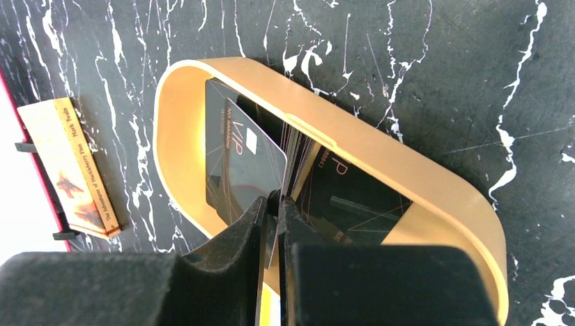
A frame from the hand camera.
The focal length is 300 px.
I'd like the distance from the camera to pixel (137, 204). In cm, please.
Roughly 33.6 cm
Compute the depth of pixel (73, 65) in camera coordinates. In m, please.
Roughly 0.311 m
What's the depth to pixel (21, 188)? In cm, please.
Roughly 43.4 cm
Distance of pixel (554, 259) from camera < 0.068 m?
No
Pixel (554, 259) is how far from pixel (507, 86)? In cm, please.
Roughly 7.5 cm
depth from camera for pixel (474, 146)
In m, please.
Roughly 0.126 m
